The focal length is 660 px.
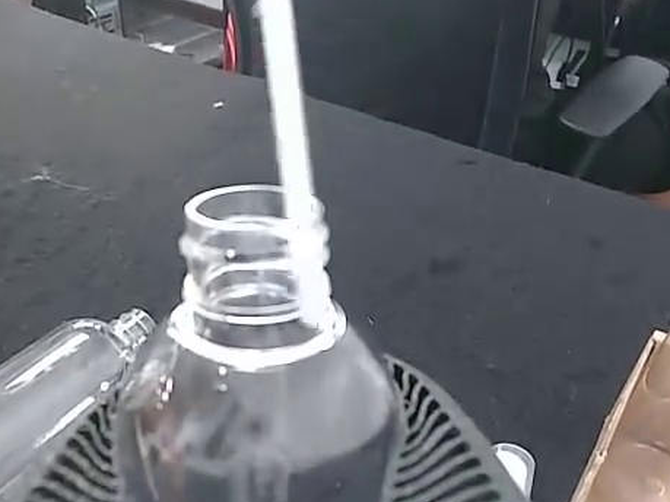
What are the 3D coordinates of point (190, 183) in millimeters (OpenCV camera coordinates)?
(-87, -41, 397)

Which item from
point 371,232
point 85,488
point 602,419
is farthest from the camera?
point 371,232

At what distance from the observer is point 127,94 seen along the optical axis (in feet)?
1.606

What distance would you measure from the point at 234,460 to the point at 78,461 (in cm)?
2.4

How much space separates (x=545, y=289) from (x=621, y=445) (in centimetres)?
9.8

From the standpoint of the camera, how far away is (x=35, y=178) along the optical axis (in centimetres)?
38.8

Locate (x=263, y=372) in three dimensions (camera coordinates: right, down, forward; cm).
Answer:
(-1.0, 1.7, 9.4)

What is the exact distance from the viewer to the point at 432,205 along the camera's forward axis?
1.298 ft

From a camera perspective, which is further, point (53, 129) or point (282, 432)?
point (53, 129)

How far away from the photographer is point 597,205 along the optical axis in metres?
0.405

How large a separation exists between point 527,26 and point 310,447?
0.593 m

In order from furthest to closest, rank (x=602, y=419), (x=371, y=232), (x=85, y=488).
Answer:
(x=371, y=232) > (x=602, y=419) > (x=85, y=488)

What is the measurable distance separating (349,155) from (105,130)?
167mm

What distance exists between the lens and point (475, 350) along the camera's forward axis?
0.989 ft

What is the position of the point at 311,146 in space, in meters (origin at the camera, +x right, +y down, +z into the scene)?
(-0.016, -0.069, 0.440)

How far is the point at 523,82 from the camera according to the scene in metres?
0.641

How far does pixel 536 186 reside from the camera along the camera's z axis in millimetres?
417

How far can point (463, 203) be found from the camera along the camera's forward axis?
1.310 ft

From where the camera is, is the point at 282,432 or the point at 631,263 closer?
the point at 282,432

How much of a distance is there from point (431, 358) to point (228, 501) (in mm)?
211

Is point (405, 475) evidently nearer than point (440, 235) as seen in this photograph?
Yes

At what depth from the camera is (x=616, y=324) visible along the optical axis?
324mm

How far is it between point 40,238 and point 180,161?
0.352ft
